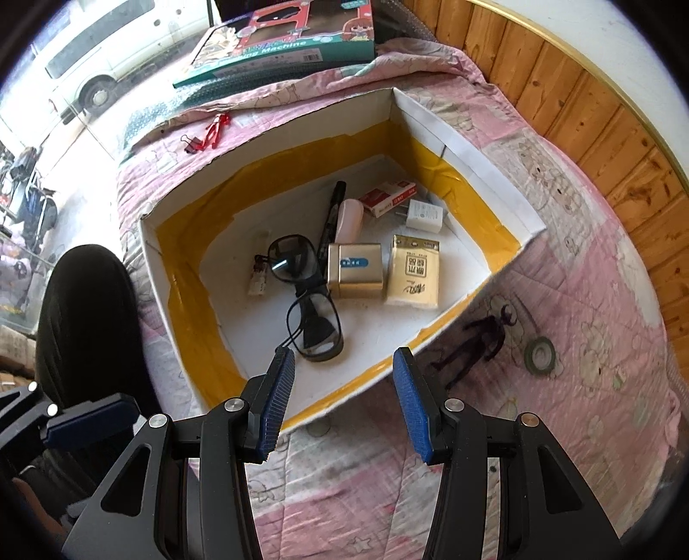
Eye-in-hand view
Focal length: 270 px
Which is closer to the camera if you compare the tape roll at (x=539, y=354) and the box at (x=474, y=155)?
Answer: The box is closer to the camera.
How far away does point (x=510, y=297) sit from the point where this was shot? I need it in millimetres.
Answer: The camera is 276 mm from point (x=510, y=297).
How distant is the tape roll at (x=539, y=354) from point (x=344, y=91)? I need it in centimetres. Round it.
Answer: Just about 52 cm.
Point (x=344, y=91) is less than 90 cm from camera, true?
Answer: Yep.
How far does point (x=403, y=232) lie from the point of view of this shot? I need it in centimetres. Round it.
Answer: About 31 cm.
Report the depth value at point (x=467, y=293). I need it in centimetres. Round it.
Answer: It's about 28 cm away.
